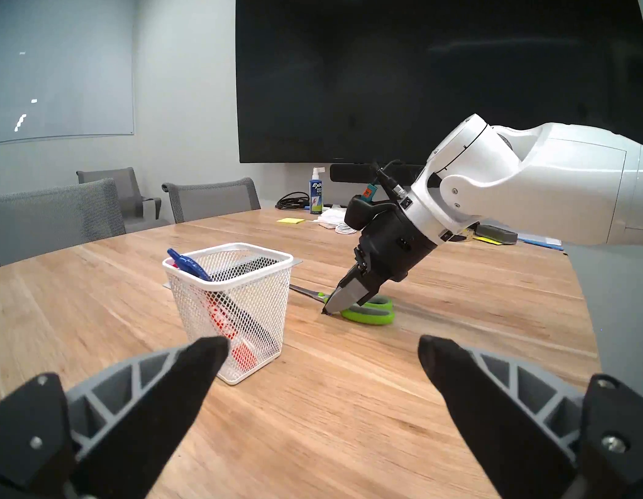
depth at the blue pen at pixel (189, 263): 24.5 cm.
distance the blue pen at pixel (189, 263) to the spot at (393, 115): 103.1 cm.
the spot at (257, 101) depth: 138.3 cm.
